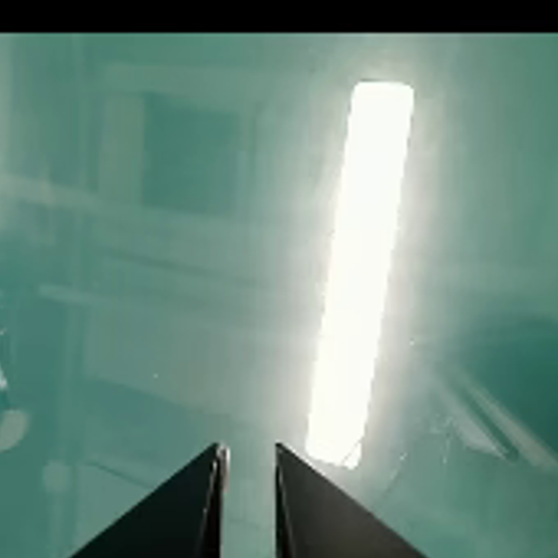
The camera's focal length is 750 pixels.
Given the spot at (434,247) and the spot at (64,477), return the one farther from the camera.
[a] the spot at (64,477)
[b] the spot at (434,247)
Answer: a
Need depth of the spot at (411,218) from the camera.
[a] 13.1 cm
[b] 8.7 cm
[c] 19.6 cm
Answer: c
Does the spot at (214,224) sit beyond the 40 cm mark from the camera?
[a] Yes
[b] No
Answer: b
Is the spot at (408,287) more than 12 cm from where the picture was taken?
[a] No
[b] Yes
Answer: b
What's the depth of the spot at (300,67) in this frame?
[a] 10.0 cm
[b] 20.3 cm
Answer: b
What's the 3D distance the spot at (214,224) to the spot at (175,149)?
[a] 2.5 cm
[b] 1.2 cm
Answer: a
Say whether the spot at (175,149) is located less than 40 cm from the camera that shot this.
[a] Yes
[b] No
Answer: a
